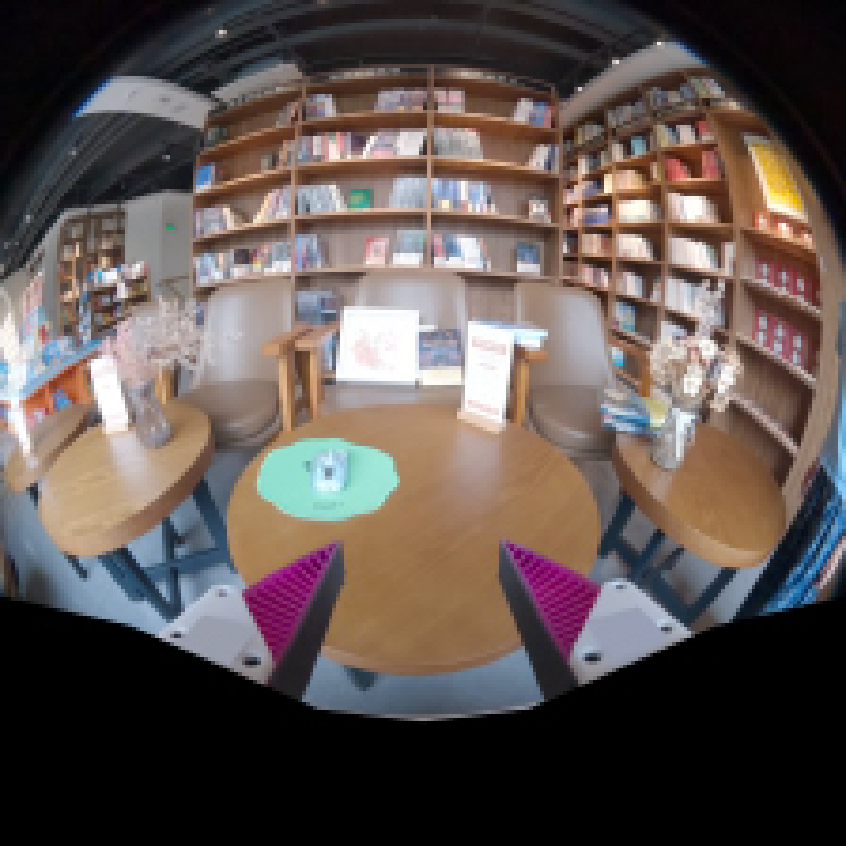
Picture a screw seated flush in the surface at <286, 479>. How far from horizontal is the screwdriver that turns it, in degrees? 89 degrees
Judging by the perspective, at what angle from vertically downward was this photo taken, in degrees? 62 degrees
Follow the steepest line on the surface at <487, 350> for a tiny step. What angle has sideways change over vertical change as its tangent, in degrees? 1 degree
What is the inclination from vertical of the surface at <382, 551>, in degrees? 90 degrees
